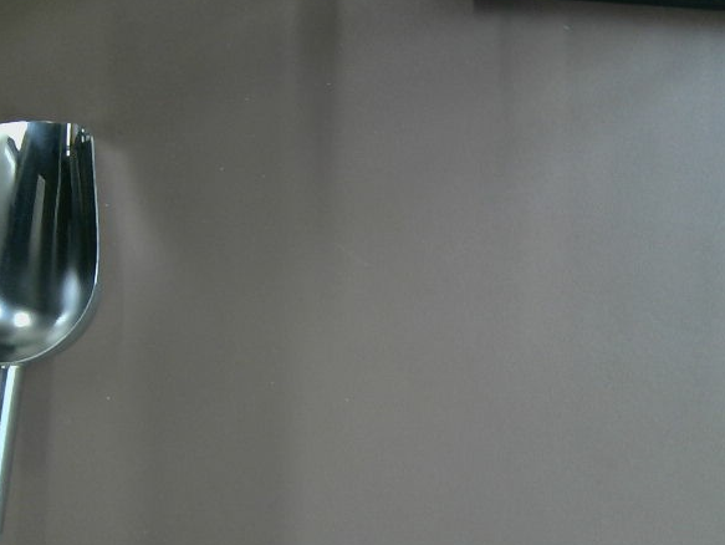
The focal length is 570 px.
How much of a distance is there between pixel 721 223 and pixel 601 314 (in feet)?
0.294

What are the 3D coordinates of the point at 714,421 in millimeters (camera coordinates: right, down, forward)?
(210, 89, 343)

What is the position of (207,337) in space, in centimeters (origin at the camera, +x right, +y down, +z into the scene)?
(-9.5, 4.0, 34.9)

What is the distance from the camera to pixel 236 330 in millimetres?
349

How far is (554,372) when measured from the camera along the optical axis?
345mm

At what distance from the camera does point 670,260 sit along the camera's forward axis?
345 millimetres

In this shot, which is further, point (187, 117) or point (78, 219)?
point (187, 117)

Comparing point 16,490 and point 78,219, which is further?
point 16,490

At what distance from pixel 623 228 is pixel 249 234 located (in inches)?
8.86

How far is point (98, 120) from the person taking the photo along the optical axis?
352 millimetres

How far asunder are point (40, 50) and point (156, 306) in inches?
6.83

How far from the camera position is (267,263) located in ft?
1.145

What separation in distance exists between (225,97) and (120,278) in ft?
0.419

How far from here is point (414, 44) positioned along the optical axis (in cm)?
34.9

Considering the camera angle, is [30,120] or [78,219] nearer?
[78,219]

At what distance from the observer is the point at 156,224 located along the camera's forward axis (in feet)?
1.150

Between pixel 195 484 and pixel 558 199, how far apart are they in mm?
280

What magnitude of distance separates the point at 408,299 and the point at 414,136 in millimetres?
98

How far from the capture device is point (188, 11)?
1.154 feet

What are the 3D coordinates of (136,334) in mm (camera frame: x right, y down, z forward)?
(-138, 38, 349)

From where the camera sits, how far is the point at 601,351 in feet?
1.132
